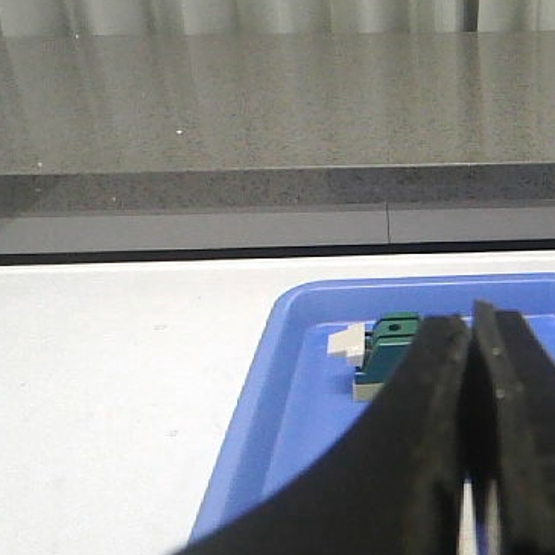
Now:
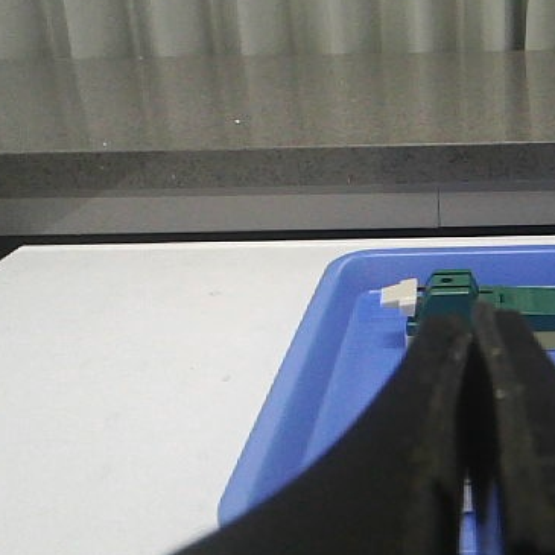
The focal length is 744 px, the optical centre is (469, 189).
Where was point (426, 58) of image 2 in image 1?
[377, 42]
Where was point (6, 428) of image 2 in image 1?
out of view
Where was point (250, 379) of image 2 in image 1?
[197, 433]
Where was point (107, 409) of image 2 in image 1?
[53, 472]
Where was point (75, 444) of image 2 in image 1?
[22, 514]
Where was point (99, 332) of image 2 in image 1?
[42, 376]
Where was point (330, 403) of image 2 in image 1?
[278, 462]
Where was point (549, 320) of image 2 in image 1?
hidden
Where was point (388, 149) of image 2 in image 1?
[336, 170]
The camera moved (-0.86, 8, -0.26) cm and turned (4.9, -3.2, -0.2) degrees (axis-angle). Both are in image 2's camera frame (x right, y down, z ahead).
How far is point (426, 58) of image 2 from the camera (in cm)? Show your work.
In image 1: (377, 42)
Lens distortion: small
Corrected for the turn = (377, 42) rotated by (-4.9, 3.2, 0.2) degrees = (420, 108)
Parallax in y = 108 - 58 = 50 px
Pixels from centre = 108 - 189 = -81 px
Depth = (focal length * move down - pixels from centre * move ahead) / parallax = (744 * 8 - (-81) * (-0.26)) / 50 = (5952 - 21.06) / 50 = 5930.94 / 50 = 118.6 cm
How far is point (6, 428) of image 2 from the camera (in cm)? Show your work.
In image 1: out of view, so can't triangulate
Depth: about 46.4 cm
